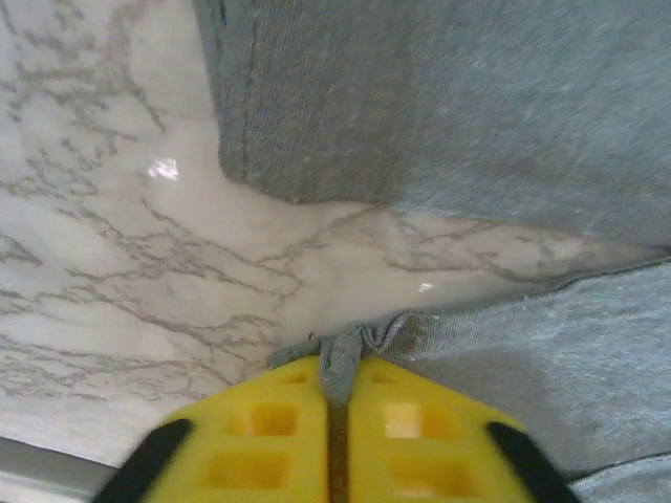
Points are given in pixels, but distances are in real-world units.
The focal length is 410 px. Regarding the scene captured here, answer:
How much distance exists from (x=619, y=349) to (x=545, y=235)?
38mm

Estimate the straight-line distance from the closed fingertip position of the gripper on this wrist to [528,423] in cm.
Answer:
5.3

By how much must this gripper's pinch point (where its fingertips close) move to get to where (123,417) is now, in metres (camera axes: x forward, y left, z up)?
(0.001, 0.051, -0.010)

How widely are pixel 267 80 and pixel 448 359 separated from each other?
0.068m

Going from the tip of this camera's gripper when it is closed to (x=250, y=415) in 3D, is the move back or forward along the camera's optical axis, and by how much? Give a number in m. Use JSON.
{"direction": "back", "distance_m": 0.023}

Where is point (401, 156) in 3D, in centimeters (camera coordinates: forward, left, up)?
(7.0, -1.1, 1.6)

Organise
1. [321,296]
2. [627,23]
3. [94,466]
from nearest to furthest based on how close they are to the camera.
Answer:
1. [627,23]
2. [321,296]
3. [94,466]

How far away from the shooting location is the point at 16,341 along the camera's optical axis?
84mm

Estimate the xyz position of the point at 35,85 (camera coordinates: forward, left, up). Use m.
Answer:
(0.062, 0.046, 0.025)

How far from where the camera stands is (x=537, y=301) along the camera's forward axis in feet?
0.274

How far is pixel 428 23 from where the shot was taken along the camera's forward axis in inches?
2.38

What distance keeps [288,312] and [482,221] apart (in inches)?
1.65

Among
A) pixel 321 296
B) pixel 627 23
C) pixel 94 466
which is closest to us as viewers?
pixel 627 23

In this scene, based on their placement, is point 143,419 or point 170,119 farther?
point 143,419

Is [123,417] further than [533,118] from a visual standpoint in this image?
Yes

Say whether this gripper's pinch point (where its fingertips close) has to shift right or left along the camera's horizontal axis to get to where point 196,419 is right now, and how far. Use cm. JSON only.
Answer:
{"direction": "left", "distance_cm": 2.3}

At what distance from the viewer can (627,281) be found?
8.2cm

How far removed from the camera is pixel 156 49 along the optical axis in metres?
0.061

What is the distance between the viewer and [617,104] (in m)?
0.066

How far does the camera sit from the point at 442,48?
6.2 centimetres

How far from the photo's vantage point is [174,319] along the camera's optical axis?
84 mm

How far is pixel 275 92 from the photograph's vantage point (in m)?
0.064

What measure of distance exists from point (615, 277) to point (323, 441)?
2.59 inches

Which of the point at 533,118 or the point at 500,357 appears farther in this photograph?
the point at 500,357

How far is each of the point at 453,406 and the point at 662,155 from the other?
0.056 metres

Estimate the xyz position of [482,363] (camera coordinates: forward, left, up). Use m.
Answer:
(0.093, -0.034, -0.026)

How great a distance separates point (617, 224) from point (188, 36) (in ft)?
0.270
